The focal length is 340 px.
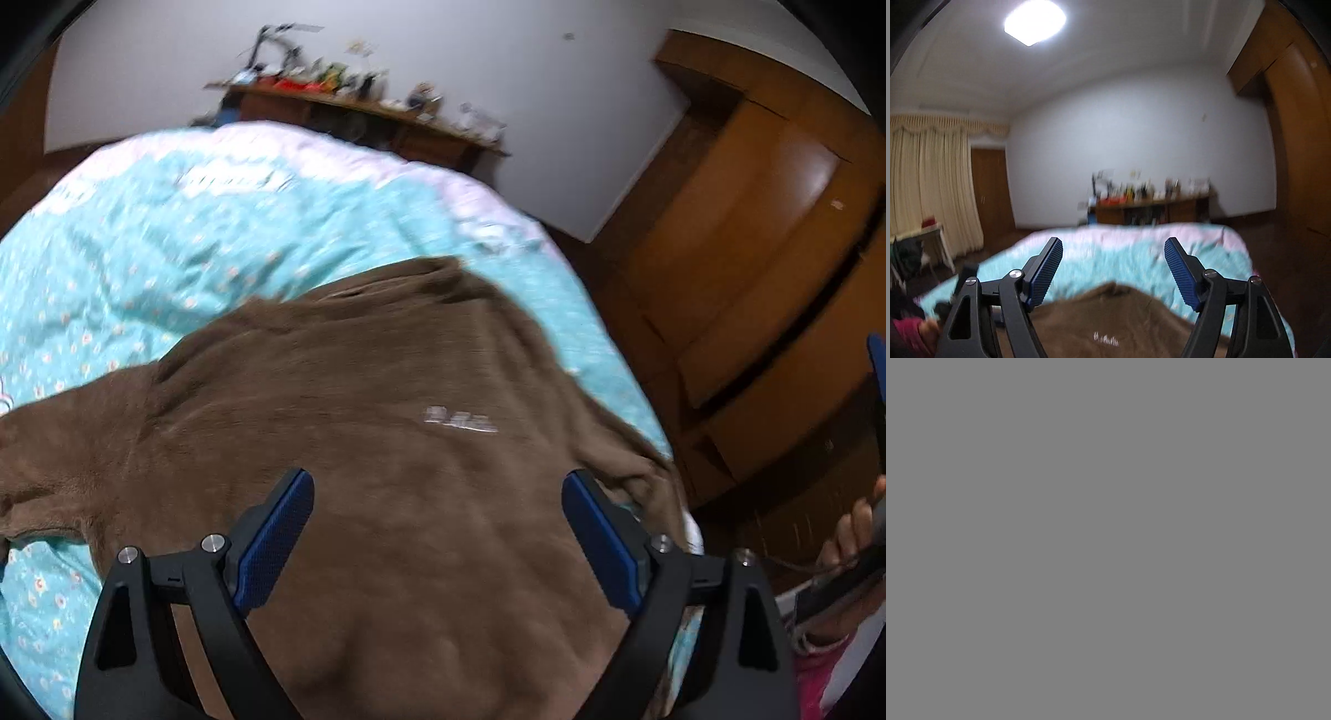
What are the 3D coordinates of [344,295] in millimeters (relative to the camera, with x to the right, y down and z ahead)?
(-93, -77, 330)

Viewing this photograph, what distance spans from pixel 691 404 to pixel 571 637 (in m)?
1.664

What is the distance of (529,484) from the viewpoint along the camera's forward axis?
12.68 inches

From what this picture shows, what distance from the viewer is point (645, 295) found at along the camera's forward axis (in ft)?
6.002

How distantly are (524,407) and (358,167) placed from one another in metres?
0.681

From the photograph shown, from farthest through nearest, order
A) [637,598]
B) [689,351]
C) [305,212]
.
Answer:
[689,351] → [305,212] → [637,598]

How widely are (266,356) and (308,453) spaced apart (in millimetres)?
97

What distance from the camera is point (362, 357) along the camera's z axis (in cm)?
30.8

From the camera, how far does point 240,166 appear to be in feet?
1.743

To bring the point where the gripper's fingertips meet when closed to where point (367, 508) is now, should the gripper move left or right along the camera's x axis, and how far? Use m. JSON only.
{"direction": "left", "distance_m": 0.056}

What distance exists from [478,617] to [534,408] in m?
0.233

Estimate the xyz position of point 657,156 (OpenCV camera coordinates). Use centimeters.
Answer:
(204.4, -197.7, 213.5)

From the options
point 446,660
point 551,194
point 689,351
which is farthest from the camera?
point 551,194

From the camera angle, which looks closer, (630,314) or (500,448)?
(500,448)

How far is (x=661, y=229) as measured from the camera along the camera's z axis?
1.696 metres

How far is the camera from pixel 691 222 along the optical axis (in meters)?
1.474

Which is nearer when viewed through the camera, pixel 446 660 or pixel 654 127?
pixel 446 660

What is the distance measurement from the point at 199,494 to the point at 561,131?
2946mm

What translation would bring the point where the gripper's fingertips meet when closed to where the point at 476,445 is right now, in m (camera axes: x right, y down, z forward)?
(0.039, 0.036, 0.188)

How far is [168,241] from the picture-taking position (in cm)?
31.8

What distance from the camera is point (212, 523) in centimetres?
20.7

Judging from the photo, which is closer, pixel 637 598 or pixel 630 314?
pixel 637 598

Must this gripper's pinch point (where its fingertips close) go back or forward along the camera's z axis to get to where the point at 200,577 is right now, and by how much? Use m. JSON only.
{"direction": "back", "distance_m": 0.078}

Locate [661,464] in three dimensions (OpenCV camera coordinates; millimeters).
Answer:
(318, 130, 389)

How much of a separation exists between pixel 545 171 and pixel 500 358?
2701mm

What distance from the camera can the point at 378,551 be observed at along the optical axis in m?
0.242

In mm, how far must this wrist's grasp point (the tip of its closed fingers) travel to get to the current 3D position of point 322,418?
182
